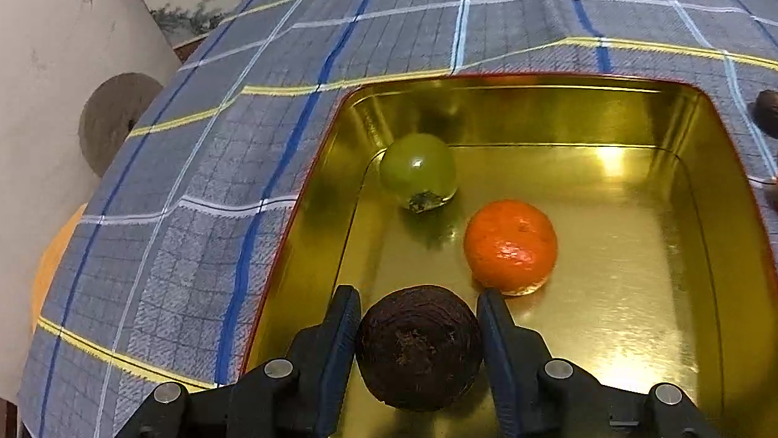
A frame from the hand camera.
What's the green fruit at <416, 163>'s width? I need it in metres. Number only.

0.034

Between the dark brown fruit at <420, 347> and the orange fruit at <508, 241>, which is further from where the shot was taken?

orange fruit

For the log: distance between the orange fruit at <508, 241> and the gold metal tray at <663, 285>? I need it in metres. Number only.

0.078

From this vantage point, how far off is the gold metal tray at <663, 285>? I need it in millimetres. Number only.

138

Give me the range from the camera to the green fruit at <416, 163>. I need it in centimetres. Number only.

16.5

